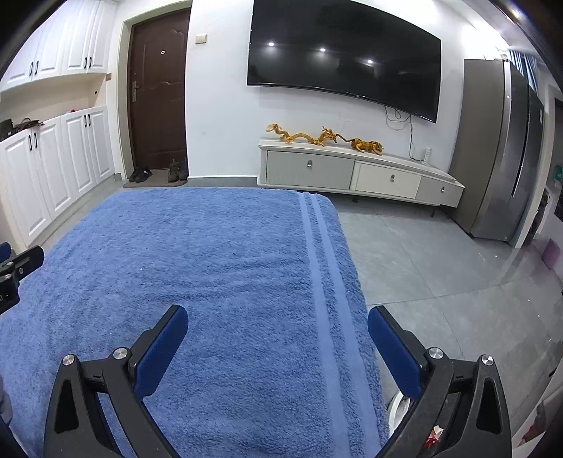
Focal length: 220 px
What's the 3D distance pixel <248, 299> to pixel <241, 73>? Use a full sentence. A string stretched from pixel <248, 299> to pixel <241, 73> would measure 162 cm.
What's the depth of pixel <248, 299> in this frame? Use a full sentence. The photo places pixel <248, 299> at a depth of 24 cm.
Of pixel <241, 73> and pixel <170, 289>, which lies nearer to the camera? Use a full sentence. Between pixel <241, 73> and pixel <170, 289>, the one that comes first in depth is pixel <170, 289>.
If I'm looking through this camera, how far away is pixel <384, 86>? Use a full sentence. The distance from the camera to pixel <384, 86> comes out to 115 cm.
